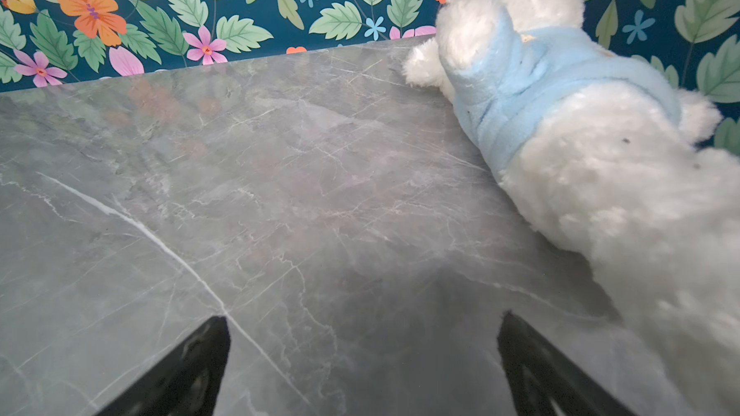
Getting the TCP in line with the blue shirt seen at (510, 107) takes 9 centimetres right and 5 centimetres up.
